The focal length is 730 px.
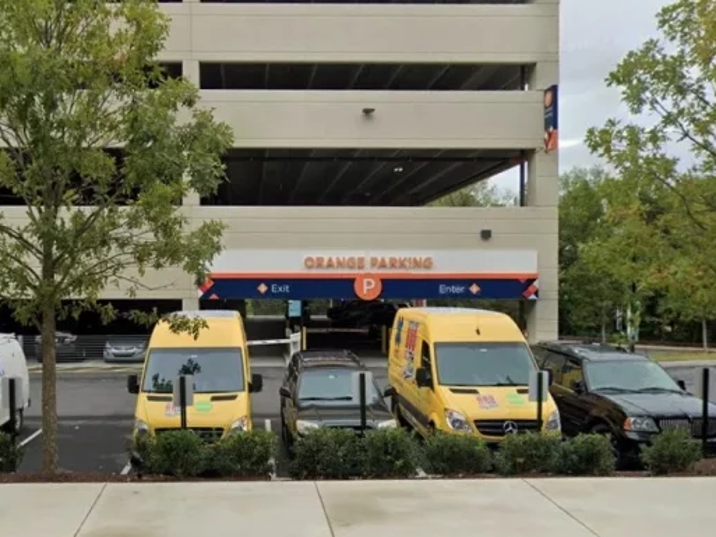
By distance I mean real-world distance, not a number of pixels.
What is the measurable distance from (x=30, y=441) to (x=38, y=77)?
291 inches

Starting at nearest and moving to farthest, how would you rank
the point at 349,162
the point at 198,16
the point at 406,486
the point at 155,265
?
the point at 406,486 < the point at 155,265 < the point at 198,16 < the point at 349,162

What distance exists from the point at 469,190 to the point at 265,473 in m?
53.8

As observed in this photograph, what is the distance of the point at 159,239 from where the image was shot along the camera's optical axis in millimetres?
8900

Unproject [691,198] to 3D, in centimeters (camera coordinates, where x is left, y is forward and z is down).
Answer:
(-428, 995, -89)

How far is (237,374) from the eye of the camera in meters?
10.4

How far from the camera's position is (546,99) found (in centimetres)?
2657

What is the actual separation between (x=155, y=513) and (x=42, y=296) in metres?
3.25

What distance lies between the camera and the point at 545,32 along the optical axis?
27.0 meters

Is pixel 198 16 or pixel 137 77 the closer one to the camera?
pixel 137 77

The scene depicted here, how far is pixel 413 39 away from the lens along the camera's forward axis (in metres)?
26.5

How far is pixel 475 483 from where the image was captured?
25.7ft

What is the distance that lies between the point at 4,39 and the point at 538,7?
22.8 meters

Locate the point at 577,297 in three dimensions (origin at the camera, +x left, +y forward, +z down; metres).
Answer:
(-12.82, 44.55, 1.79)

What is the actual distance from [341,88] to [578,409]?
22057mm

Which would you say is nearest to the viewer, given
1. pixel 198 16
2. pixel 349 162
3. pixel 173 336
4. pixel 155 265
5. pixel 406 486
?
pixel 406 486

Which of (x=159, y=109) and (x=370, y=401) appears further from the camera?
(x=370, y=401)

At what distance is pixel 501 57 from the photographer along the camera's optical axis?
88.0ft

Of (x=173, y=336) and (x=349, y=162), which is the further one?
(x=349, y=162)

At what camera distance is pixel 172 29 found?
25083mm

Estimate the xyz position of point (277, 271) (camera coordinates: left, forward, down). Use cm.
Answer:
(297, 2606, 11)

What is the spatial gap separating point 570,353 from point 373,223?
14167 mm

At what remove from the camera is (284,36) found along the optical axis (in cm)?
2588
